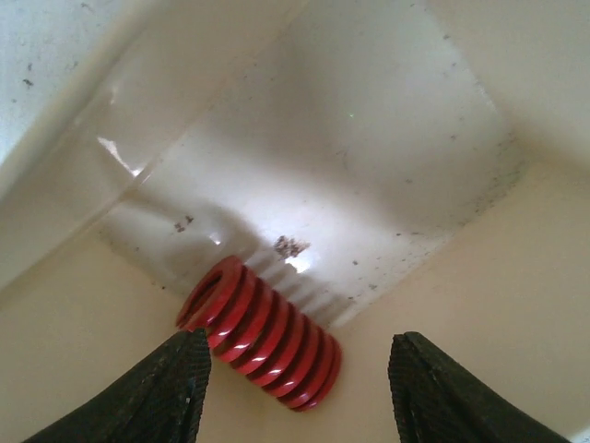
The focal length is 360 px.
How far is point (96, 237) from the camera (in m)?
0.127
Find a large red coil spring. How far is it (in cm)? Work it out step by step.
Position in the image: (259, 332)
Endpoints: (197, 284), (330, 389)
Span in the image = √((330 - 197)² + (389 - 284)²) = 169 px
True span ≈ 5.8 cm
Distance from the camera = focal length · true span / span in the image = 360 · 5.8 / 169 = 12.4 cm
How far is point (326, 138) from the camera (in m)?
0.114
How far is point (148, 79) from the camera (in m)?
0.108
